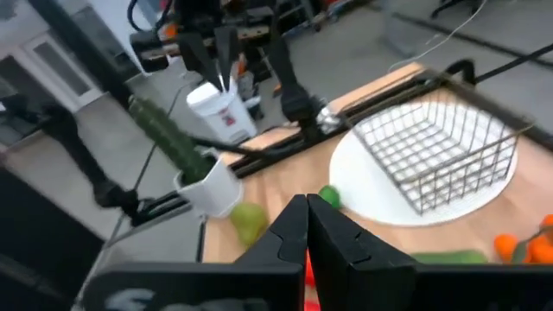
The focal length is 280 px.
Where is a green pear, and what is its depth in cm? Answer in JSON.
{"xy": [248, 215], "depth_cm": 60.8}
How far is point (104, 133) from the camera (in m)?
4.715
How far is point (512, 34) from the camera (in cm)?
215.1
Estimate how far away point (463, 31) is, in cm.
249.5
